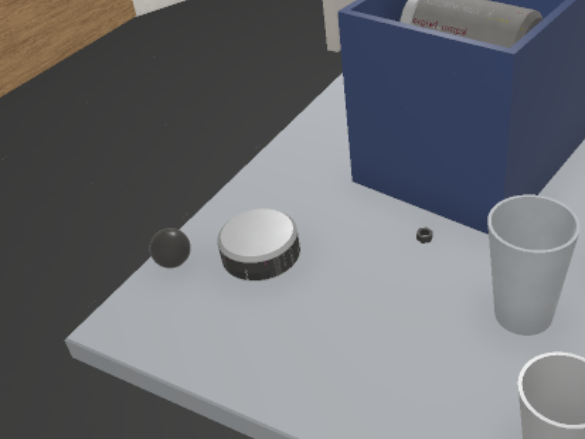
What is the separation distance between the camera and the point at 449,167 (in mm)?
756

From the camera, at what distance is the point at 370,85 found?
0.767 meters

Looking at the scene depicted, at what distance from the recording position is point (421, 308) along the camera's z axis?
0.705 meters

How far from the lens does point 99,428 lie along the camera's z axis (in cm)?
152.1

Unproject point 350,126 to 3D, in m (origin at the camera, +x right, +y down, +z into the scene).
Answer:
(0.067, -0.107, 0.824)

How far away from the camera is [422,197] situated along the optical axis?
810 mm

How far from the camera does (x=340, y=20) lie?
2.438 feet

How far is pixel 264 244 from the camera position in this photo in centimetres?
75.3

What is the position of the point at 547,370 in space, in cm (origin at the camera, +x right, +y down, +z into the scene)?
(19.6, 11.6, 54.7)

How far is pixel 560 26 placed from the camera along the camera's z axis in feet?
2.266

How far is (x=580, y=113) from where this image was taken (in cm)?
83.7
